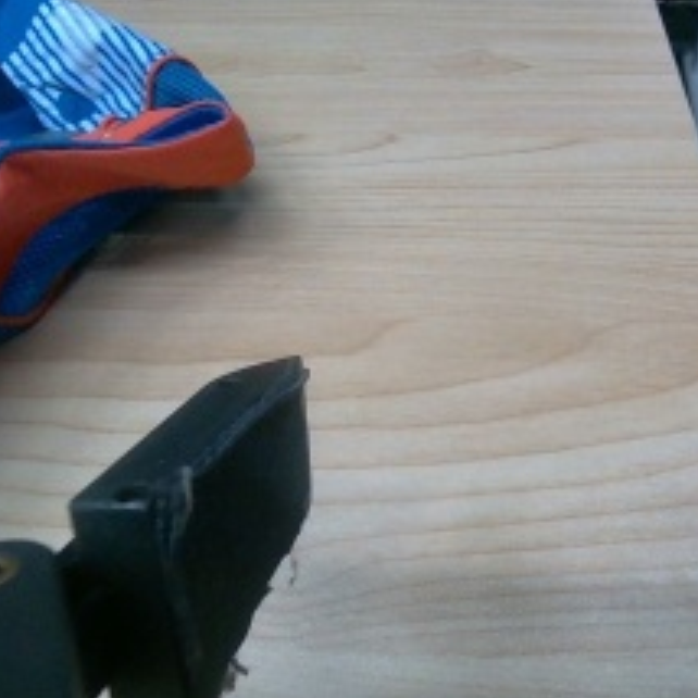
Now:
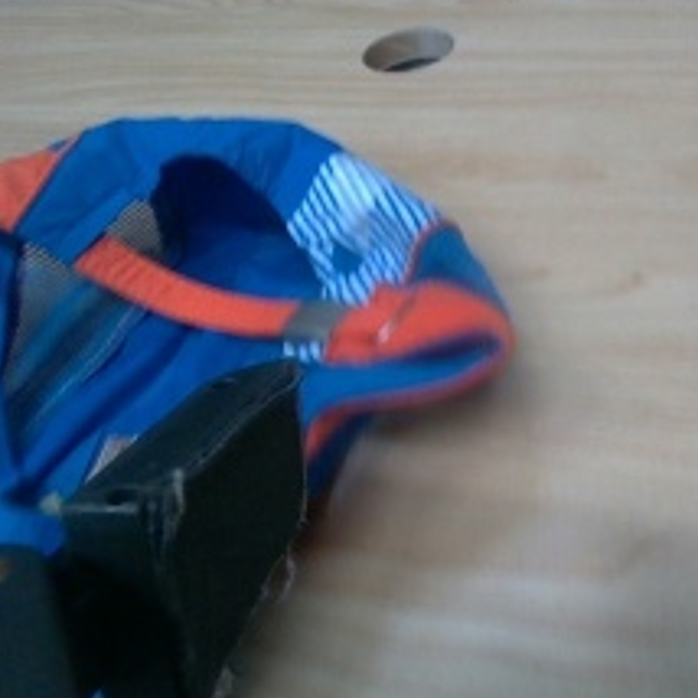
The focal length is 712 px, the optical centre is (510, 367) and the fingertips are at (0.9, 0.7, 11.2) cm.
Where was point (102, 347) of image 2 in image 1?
out of view
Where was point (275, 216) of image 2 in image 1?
out of view
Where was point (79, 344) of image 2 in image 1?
out of view
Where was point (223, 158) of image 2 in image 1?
out of view
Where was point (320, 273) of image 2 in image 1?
[43, 117]
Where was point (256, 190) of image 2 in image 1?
out of view
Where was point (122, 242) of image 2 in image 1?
out of view
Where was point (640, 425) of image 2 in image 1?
[388, 241]
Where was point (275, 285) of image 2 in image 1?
out of view
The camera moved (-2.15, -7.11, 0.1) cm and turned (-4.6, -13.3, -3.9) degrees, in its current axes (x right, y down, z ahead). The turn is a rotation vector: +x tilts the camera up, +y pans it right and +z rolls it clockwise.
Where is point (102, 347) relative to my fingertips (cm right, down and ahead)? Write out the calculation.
In image 1: out of view, so can't triangulate
Depth: about 24.0 cm
Right of the camera = (x - centre x) * depth / focal length = (102 - 510) * 24.0 / 712 = -13.8 cm
Down from the camera = (y - centre y) * depth / focal length = (347 - 367) * 24.0 / 712 = -0.7 cm
Offset = (right, down, depth) - fingertips = (-13.8, -0.7, 24.0) - (0.9, 0.7, 11.2) = (-14.7, -1.4, 12.8) cm
Between the fingers? no
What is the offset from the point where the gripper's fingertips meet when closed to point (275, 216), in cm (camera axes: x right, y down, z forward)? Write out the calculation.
In image 1: out of view, so can't triangulate
Depth: about 24.5 cm
Right of the camera = (x - centre x) * depth / focal length = (275 - 510) * 24.5 / 712 = -8.1 cm
Down from the camera = (y - centre y) * depth / focal length = (216 - 367) * 24.5 / 712 = -5.2 cm
Offset = (right, down, depth) - fingertips = (-8.1, -5.2, 24.5) - (0.9, 0.7, 11.2) = (-9.0, -5.9, 13.3) cm
Between the fingers? no
